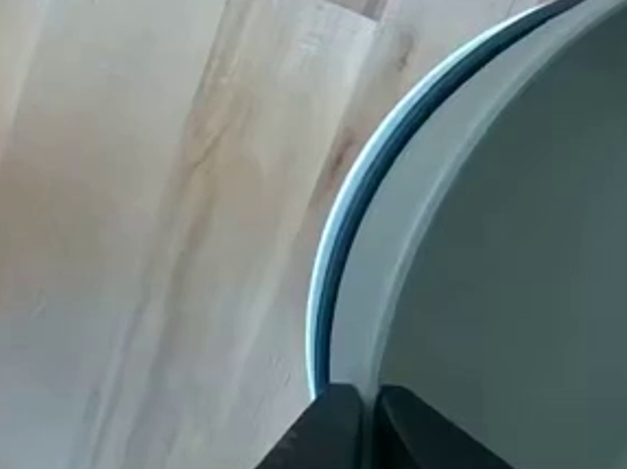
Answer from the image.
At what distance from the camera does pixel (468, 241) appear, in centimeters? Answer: 14 centimeters
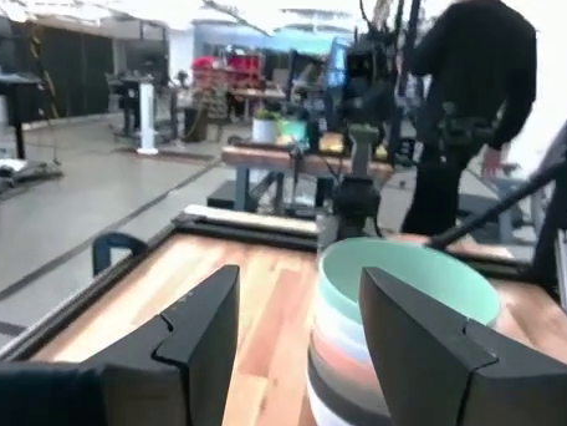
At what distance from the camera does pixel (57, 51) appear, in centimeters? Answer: 532 centimeters
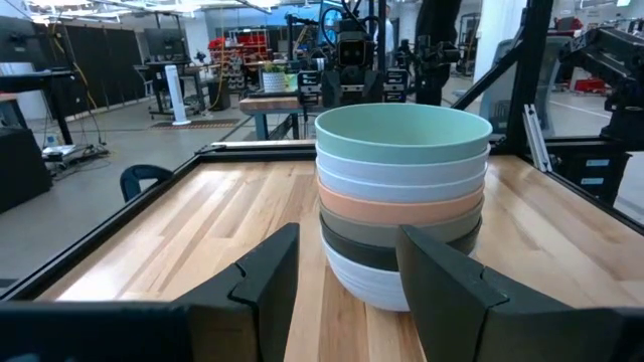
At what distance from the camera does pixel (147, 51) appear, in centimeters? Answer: 543 centimeters
